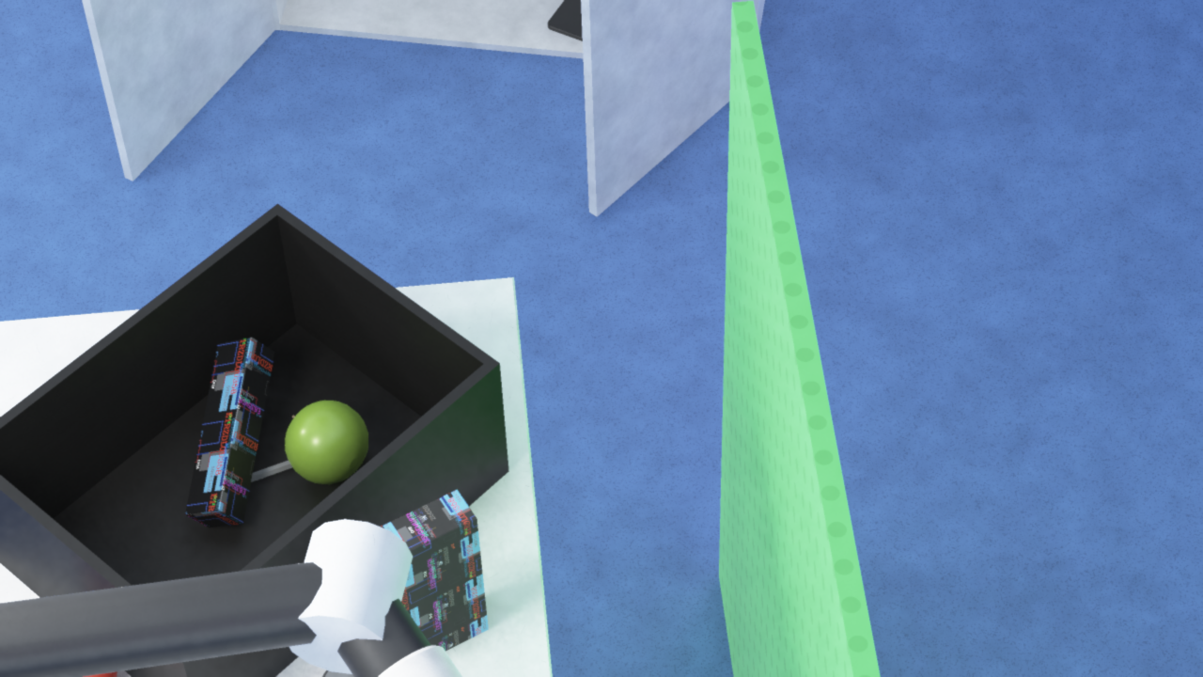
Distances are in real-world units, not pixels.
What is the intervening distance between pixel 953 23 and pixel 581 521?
1.02 metres

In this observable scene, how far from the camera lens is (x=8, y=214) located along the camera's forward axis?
3.59 m

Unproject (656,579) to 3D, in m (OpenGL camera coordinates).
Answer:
(0.067, -0.294, -3.189)

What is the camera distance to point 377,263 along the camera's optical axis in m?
3.52

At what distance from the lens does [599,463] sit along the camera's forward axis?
10.832ft

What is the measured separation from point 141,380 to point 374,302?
23.7 cm

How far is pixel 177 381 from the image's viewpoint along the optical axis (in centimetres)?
255.7

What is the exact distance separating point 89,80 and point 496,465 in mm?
1466

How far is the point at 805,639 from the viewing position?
90.04 inches

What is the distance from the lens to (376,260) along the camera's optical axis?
11.553 feet

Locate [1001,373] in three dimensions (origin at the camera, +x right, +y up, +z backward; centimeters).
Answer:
(51.7, -4.6, -337.7)

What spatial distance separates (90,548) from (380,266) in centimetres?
107.7

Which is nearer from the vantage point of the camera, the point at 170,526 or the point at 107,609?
the point at 107,609

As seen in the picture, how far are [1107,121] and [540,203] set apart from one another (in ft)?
2.63

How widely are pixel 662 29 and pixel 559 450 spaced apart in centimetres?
57.4

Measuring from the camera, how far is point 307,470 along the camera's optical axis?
2.49 m

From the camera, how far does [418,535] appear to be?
2282 millimetres

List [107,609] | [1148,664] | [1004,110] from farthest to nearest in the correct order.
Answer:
[1004,110], [1148,664], [107,609]

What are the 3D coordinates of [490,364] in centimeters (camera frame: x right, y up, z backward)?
(-10.3, -2.4, -241.4)

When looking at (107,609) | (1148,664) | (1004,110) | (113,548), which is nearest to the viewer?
(107,609)

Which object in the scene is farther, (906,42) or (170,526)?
(906,42)

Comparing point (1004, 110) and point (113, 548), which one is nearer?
point (113, 548)

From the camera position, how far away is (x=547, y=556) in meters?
3.21
